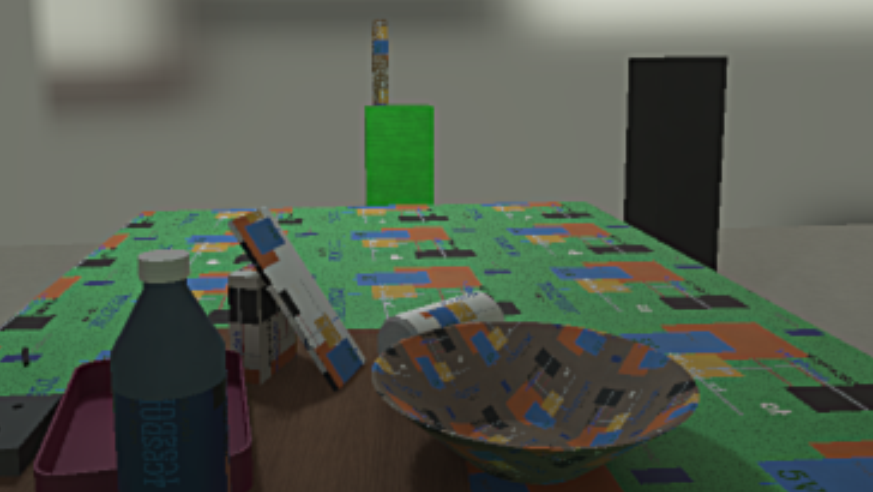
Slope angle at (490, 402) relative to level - 41°
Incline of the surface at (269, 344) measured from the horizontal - 90°
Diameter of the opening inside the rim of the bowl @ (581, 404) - 23.6 cm
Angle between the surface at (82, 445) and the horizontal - 0°
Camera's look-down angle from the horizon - 13°
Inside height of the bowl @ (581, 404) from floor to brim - 6.2 cm
